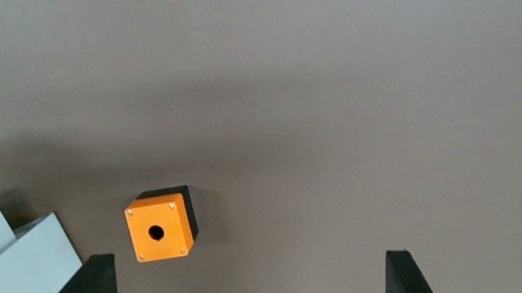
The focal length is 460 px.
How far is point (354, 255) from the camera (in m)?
0.673
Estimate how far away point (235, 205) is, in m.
0.671
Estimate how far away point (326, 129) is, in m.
0.641
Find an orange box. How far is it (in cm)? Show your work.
Pixel: (161, 221)
Edge pixels: (130, 232), (195, 217)
Apparent size = √((195 - 130)² + (232 - 217)²) = 67 px
Real size ≈ 8.9 cm
Depth = focal length × real size / apparent size = 460 × 8.9 / 67 = 61.1 cm
